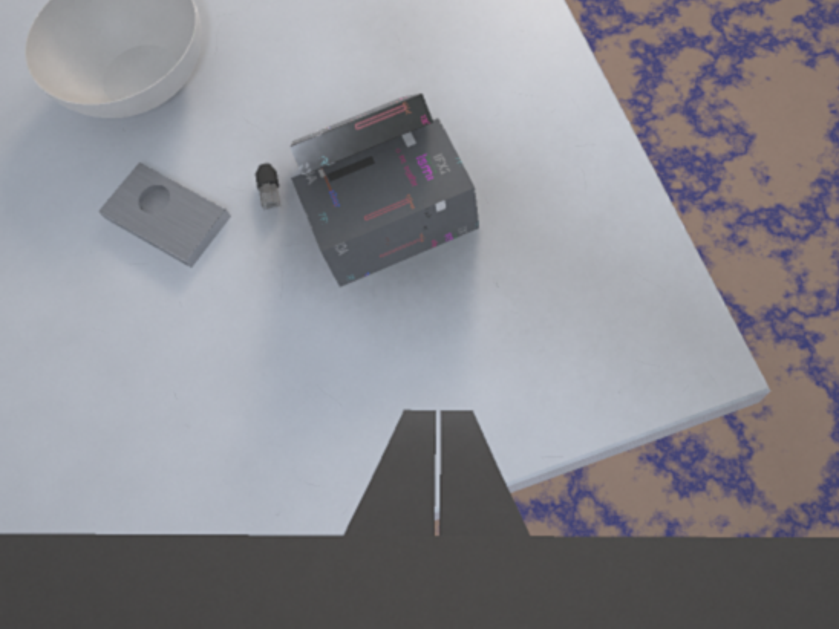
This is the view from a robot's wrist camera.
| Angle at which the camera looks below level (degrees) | 68 |
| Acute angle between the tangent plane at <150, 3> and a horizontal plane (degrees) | 54 |
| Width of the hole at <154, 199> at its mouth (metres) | 0.022 |
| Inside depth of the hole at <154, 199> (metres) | 0.006 |
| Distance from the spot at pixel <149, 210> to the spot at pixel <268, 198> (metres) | 0.086 |
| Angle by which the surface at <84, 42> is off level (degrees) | 46 |
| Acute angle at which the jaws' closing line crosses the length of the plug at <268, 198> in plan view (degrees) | 77 |
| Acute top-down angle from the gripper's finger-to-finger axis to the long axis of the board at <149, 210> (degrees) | 31 |
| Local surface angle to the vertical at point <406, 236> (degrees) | 0 |
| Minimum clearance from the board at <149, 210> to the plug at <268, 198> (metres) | 0.023 |
